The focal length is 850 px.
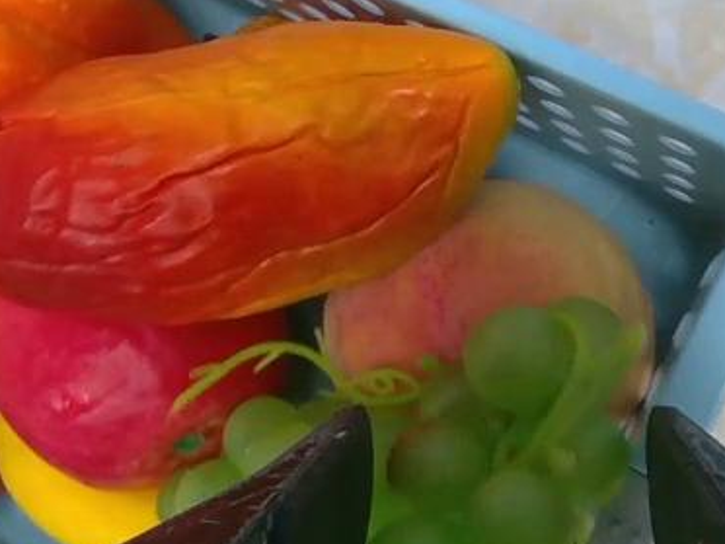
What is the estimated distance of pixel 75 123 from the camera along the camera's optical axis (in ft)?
0.522

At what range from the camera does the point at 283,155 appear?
0.502 feet

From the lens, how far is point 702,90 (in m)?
0.226

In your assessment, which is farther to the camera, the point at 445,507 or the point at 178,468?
the point at 178,468

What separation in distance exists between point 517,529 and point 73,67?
0.129 metres

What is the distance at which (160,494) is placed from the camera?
224mm

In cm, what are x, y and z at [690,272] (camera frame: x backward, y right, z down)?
(-21.9, 8.9, 0.0)

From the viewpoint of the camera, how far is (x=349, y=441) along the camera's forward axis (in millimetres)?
125

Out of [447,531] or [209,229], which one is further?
[209,229]

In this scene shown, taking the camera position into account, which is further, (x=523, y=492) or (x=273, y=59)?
(x=273, y=59)

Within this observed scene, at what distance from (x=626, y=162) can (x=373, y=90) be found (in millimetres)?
75

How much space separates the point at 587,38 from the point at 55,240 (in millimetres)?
155

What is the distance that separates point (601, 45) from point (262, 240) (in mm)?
132

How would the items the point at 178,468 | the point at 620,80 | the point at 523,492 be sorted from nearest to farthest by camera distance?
the point at 523,492 → the point at 620,80 → the point at 178,468

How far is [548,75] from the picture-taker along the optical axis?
166mm

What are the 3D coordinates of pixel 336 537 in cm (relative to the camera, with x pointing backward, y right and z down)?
(-11.6, -0.3, 3.6)

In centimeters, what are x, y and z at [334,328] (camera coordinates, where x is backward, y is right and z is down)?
(-19.2, -0.5, 1.3)

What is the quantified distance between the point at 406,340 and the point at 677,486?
0.255 feet

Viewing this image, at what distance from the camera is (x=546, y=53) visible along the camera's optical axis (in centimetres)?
16.1

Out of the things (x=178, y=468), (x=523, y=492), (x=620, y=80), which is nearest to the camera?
(x=523, y=492)

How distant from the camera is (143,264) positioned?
0.161m

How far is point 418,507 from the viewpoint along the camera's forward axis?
0.463 ft

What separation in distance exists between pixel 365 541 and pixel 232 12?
0.163 meters
